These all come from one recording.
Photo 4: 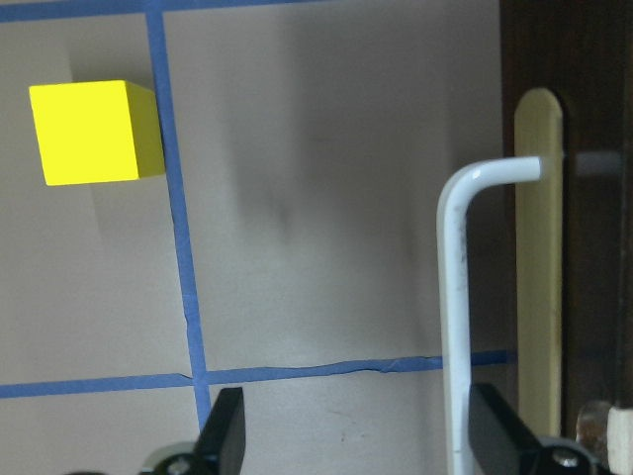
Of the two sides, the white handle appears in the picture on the right.
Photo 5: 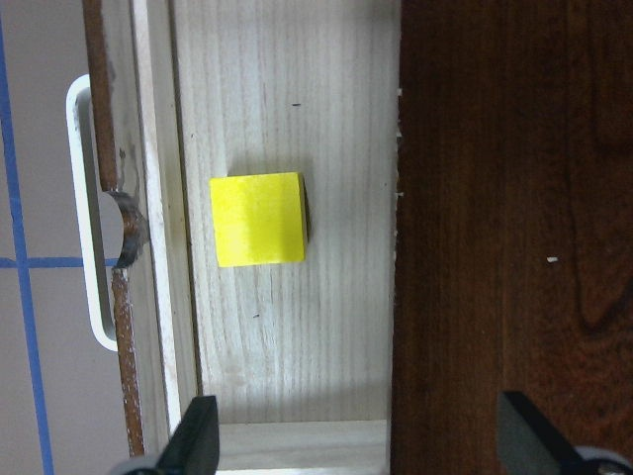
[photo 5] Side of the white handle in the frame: left.
